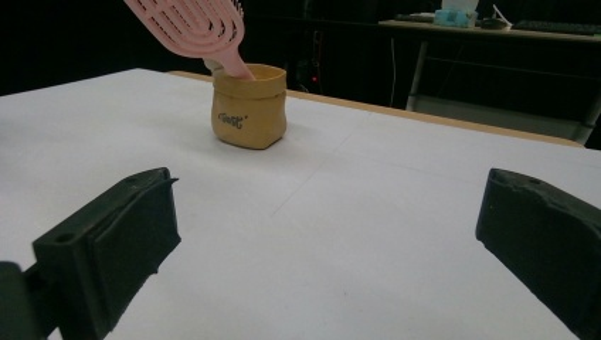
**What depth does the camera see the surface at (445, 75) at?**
155.1 centimeters

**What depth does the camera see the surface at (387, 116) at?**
44.5 centimeters

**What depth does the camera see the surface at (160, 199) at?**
7.7 centimeters

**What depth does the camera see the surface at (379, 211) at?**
24.8 centimeters

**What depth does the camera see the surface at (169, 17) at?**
25.7 centimeters

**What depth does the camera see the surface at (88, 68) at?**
116.8 centimeters

